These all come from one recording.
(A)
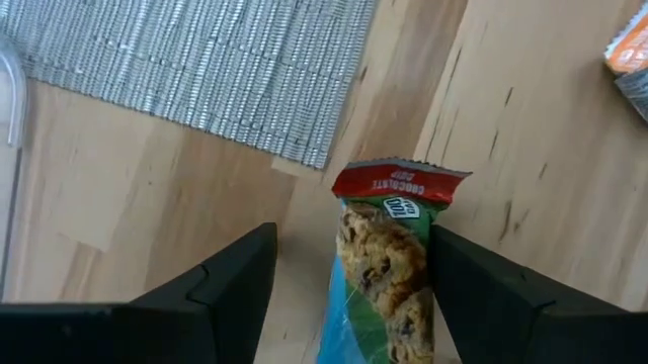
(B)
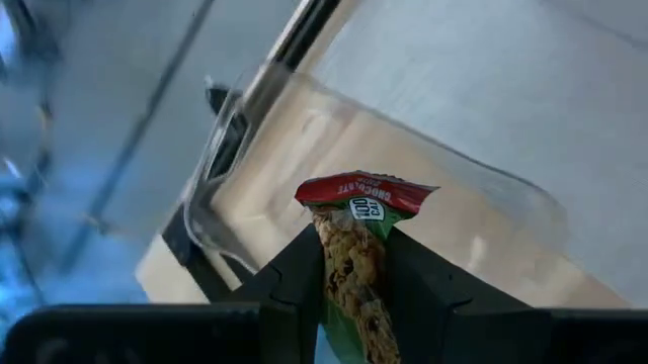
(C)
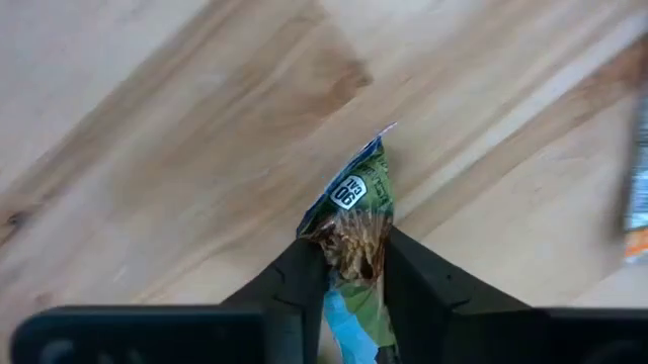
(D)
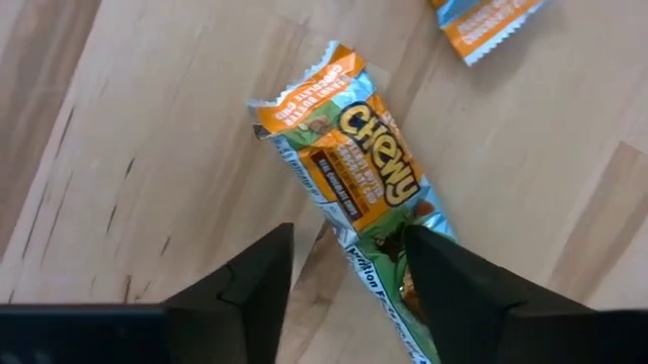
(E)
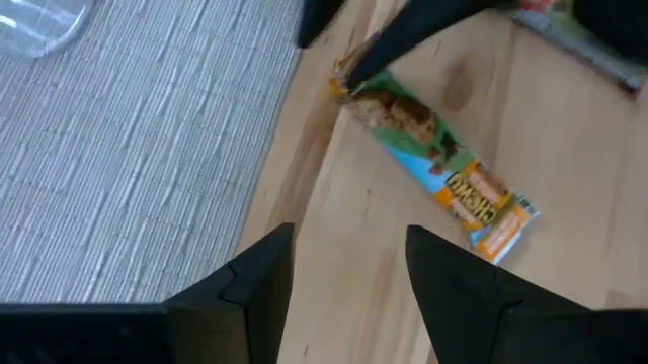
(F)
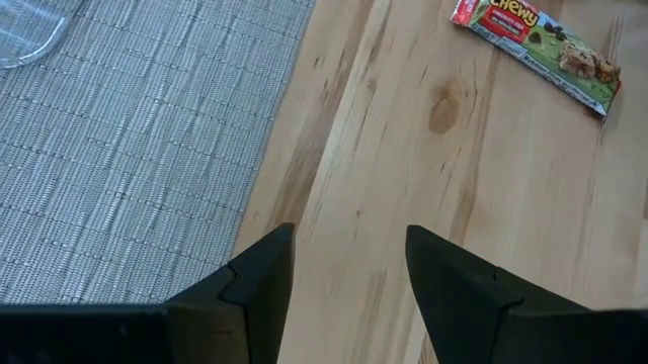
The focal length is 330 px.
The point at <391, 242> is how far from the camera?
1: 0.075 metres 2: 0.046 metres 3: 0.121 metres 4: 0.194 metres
4
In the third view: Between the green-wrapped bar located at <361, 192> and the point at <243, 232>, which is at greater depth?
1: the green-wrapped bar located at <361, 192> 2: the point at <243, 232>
2
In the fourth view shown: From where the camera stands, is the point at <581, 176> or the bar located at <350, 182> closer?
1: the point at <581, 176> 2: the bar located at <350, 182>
2
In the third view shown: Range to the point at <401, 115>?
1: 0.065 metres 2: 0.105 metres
2
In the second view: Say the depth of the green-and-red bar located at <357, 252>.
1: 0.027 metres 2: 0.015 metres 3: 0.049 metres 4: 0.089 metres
4
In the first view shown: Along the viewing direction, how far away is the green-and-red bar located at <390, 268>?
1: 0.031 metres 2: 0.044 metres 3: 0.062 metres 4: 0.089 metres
4
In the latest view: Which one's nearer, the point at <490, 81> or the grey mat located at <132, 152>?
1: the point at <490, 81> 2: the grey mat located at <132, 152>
2
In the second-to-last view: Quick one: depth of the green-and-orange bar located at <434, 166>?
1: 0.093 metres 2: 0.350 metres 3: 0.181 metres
3
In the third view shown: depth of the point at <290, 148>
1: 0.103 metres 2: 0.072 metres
1
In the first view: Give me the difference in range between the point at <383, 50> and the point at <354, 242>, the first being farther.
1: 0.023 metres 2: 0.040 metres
1
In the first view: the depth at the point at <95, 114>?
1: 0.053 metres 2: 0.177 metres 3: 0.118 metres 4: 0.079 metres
3
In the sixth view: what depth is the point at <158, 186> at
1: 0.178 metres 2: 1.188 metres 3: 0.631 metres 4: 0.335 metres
1
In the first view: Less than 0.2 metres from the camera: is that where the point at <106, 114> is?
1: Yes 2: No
1
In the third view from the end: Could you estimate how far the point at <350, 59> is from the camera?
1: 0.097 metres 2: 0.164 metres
1
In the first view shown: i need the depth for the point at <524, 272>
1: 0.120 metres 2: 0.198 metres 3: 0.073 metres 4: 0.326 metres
3
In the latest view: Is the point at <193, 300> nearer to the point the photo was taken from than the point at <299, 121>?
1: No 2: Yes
2
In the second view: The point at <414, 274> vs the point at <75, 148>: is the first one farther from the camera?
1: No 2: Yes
1
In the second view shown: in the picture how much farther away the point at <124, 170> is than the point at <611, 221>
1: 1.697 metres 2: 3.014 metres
1
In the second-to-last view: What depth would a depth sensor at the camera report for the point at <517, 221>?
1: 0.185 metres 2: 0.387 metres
1
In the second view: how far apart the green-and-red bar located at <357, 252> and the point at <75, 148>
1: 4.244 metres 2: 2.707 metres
2
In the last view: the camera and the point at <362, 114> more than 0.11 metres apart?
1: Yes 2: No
1
